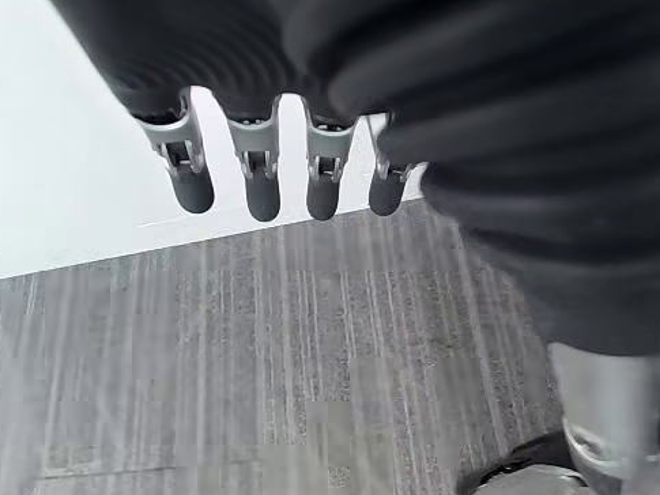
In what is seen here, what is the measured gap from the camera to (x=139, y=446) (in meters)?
0.688

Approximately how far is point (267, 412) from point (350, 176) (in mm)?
398

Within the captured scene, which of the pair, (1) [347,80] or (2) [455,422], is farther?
(2) [455,422]

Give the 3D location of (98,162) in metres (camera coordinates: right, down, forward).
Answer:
(-0.313, -0.115, 0.595)

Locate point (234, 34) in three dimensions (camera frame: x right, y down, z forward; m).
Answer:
(-0.016, -0.037, 0.074)

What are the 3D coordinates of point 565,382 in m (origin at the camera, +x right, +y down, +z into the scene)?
(0.063, 0.036, 0.105)

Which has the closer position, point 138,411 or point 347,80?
point 347,80

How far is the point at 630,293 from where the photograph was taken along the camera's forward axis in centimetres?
7.2

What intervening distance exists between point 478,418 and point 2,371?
870 mm

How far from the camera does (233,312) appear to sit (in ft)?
2.431

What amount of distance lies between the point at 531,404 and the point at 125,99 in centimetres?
61.1

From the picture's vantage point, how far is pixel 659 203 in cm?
6.1

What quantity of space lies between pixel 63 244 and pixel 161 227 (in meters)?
0.191

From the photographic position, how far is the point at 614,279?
0.231ft

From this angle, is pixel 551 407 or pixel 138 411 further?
pixel 138 411

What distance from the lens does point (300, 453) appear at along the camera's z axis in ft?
2.030

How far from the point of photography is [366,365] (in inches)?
25.15

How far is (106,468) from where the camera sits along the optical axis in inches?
27.06

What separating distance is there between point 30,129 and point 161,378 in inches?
16.53

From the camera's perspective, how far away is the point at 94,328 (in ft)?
2.613

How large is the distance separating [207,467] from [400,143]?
0.699 m

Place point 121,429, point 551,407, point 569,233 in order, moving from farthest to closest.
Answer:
point 121,429, point 551,407, point 569,233

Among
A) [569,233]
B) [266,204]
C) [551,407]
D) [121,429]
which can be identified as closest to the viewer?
[569,233]
